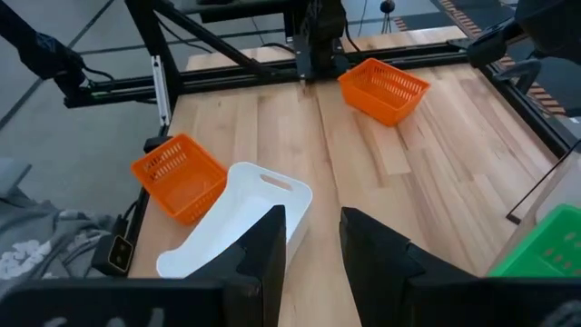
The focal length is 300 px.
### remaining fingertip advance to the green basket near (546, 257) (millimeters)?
102 millimeters

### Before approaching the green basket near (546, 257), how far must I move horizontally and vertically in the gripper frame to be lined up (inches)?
Right 7.9 inches and down 3.9 inches

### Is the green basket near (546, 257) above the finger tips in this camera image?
No

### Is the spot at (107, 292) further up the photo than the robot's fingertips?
No

